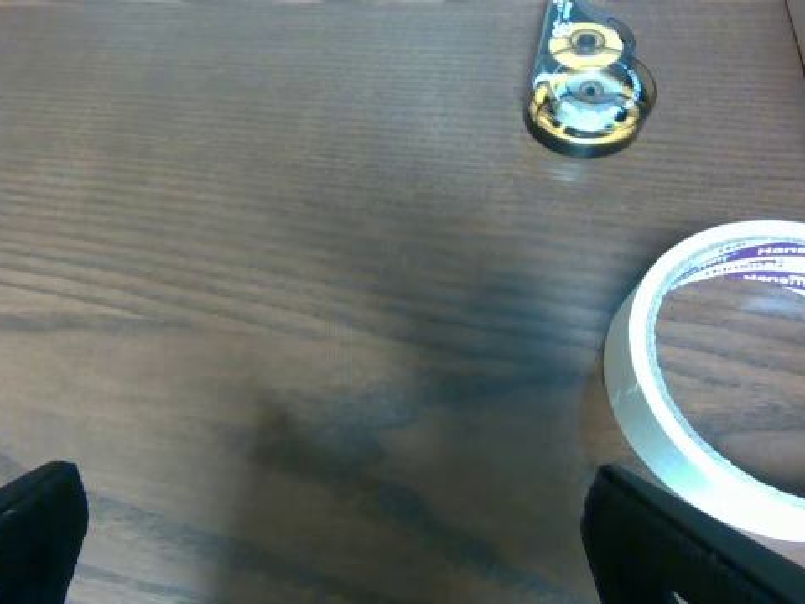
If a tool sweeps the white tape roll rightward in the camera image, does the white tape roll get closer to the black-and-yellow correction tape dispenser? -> no
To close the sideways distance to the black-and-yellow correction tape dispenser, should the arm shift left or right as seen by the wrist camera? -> right
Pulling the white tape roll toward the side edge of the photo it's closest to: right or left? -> right
